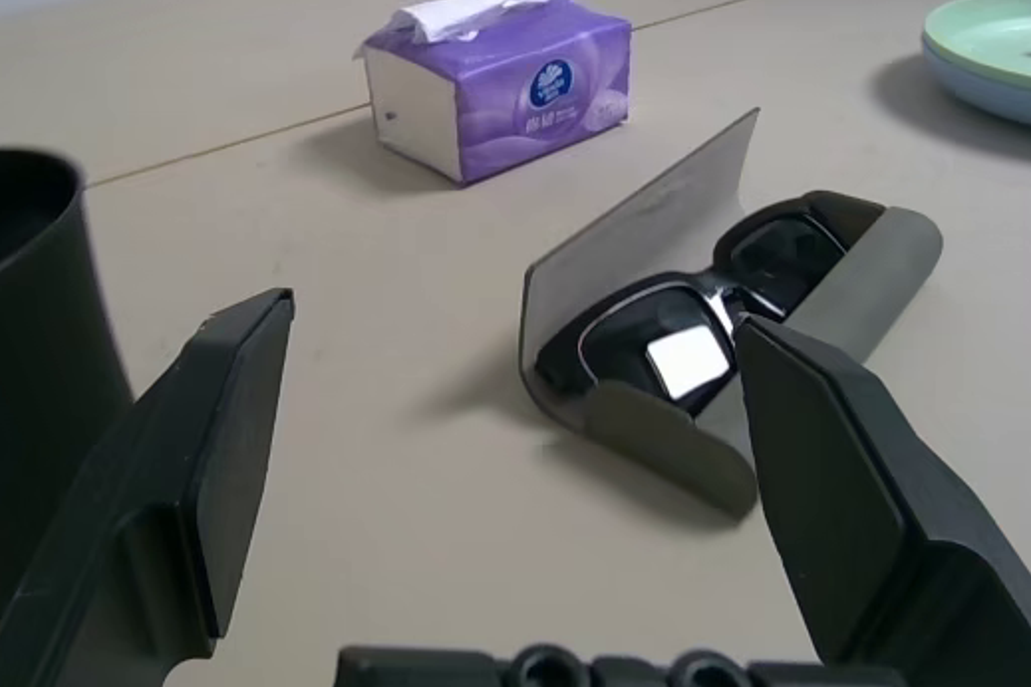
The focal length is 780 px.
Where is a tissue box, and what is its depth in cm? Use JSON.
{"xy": [493, 102], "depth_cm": 39.6}
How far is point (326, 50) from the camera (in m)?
0.644
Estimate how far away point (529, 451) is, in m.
0.259
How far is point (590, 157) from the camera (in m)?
0.431
